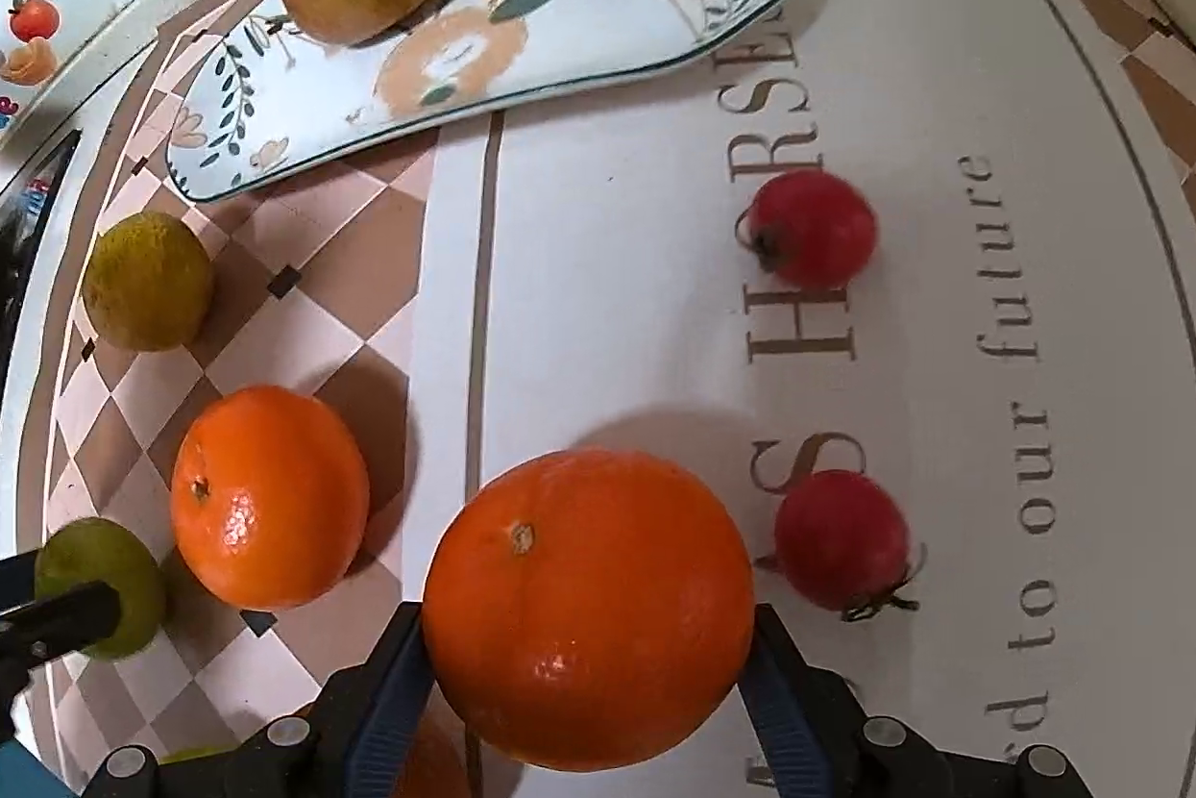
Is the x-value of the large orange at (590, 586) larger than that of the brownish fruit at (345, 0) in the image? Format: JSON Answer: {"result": "yes"}
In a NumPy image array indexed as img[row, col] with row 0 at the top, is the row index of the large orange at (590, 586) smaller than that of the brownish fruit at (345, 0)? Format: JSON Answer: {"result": "no"}
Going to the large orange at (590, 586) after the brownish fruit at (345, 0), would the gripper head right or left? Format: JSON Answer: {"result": "right"}
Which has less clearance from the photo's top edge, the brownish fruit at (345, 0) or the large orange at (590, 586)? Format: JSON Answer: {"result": "the brownish fruit"}
